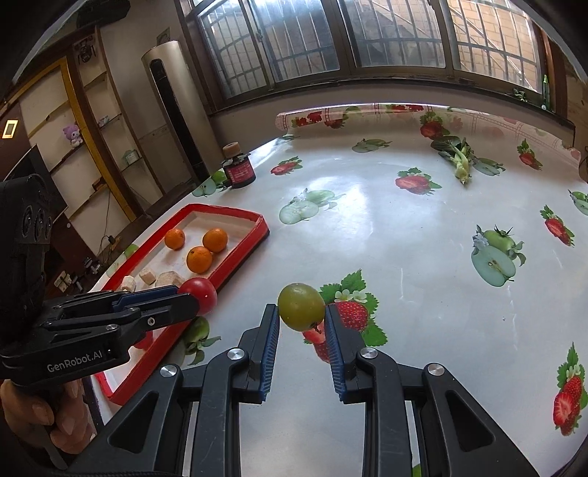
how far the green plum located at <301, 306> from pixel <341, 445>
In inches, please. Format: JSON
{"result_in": 4.4}
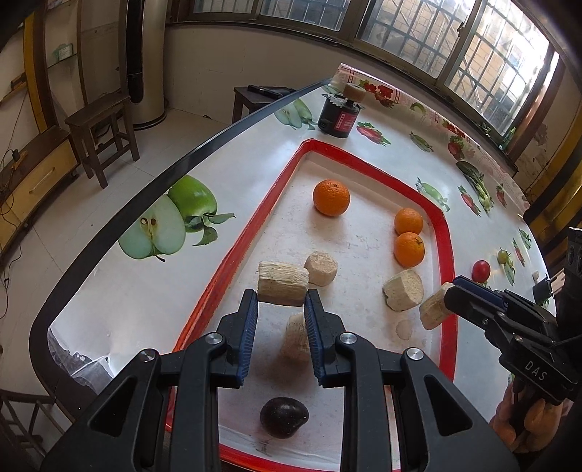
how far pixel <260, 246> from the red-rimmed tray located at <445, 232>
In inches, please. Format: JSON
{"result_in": 8.9}
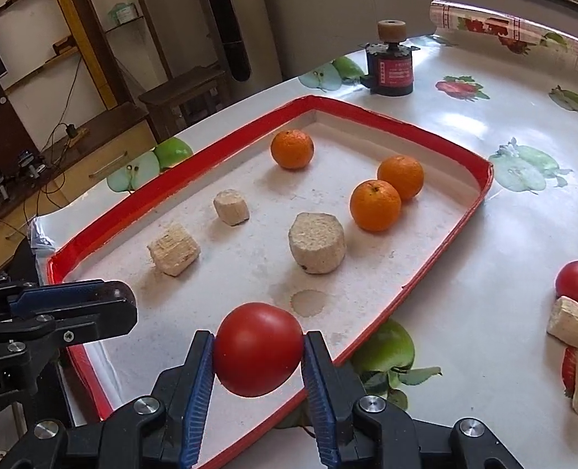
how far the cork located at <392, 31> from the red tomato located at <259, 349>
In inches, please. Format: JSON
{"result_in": 14.6}
